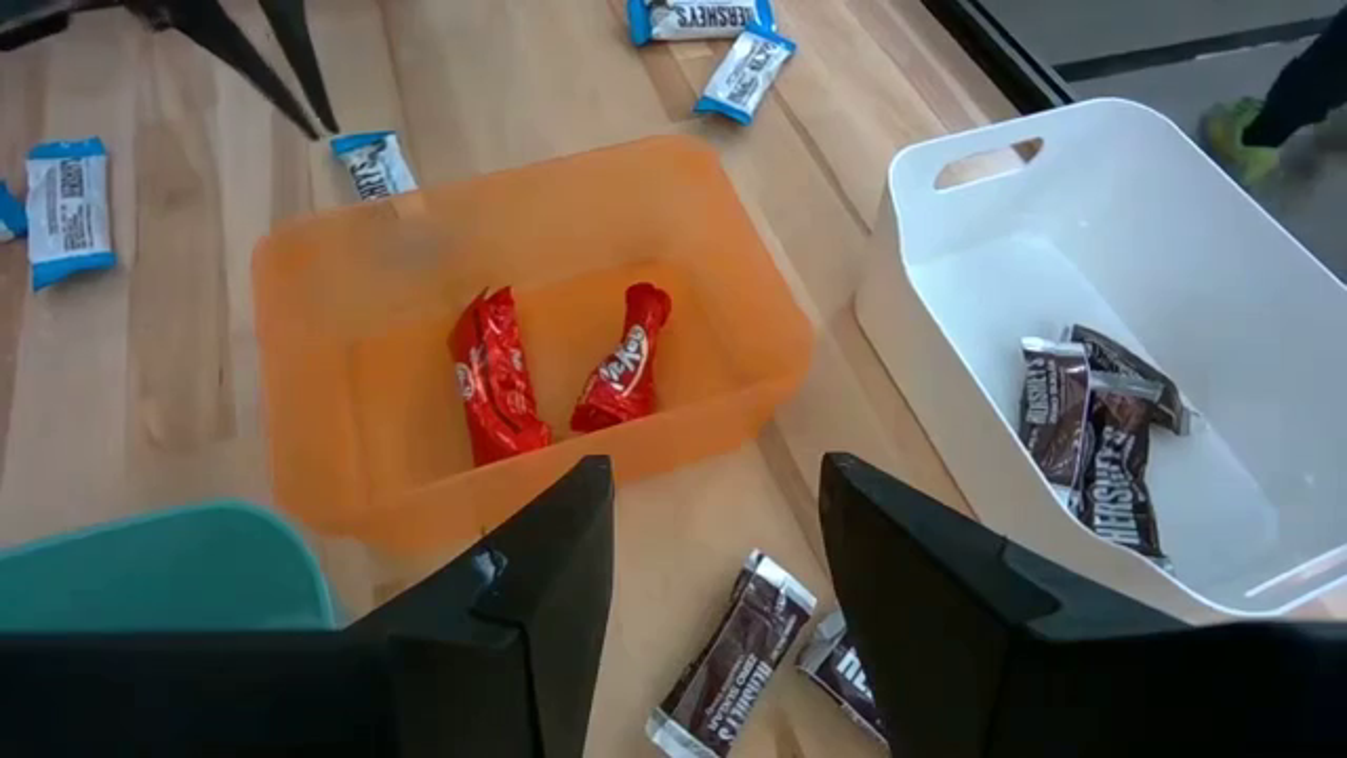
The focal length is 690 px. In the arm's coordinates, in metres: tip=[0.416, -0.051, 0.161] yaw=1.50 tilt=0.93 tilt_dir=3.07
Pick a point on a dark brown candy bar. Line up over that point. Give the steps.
Dark brown candy bar: at (695, 725)
Spot straight below the gripper: (698, 665)
Error right in the picture ≈ -0.001 m
Error up in the picture ≈ -0.019 m
Picture right, in the arm's axes = (cos(yaw), sin(yaw)) = (cos(1.50), sin(1.50)) = (0.071, 0.997)
Picture up, in the arm's axes = (-sin(yaw), cos(yaw)) = (-0.997, 0.071)
Move = error right * picture right + error up * picture up = -0.001 * (0.071, 0.997) + (-0.019) * (-0.997, 0.071) = (0.019, -0.002) m
New position = tip + move = (0.416, -0.051) + (0.019, -0.002) = (0.435, -0.053) m
Length of the move = sqrt(0.019^2 + (-0.002)^2) = 0.019 m
Lined up before the move (within 0.02 m)? 0.019 < 0.02, so yes
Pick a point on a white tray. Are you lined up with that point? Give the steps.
White tray: at (1110, 241)
Spot straight below the gripper: (698, 665)
Error right in the picture ≈ 0.200 m
Error up in the picture ≈ 0.188 m
Picture right, in the arm's axes = (cos(yaw), sin(yaw)) = (cos(1.50), sin(1.50)) = (0.071, 0.997)
Picture up, in the arm's axes = (-sin(yaw), cos(yaw)) = (-0.997, 0.071)
Move = error right * picture right + error up * picture up = 0.200 * (0.071, 0.997) + 0.188 * (-0.997, 0.071) = (-0.173, 0.213) m
New position = tip + move = (0.416, -0.051) + (-0.173, 0.213) = (0.243, 0.162) m
Length of the move = sqrt((-0.173)^2 + 0.213^2) = 0.274 m
Lined up (within 0.02 m)? 0.274 >= 0.02, so no
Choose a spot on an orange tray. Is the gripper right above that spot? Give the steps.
Orange tray: at (573, 228)
Spot straight below the gripper: (698, 665)
Error right in the picture ≈ -0.055 m
Error up in the picture ≈ 0.178 m
Picture right, in the arm's axes = (cos(yaw), sin(yaw)) = (cos(1.50), sin(1.50)) = (0.071, 0.997)
Picture up, in the arm's axes = (-sin(yaw), cos(yaw)) = (-0.997, 0.071)
Move = error right * picture right + error up * picture up = -0.055 * (0.071, 0.997) + 0.178 * (-0.997, 0.071) = (-0.181, -0.042) m
New position = tip + move = (0.416, -0.051) + (-0.181, -0.042) = (0.235, -0.093) m
Length of the move = sqrt((-0.181)^2 + (-0.042)^2) = 0.186 m
Lined up (within 0.02 m)? 0.186 >= 0.02, so no
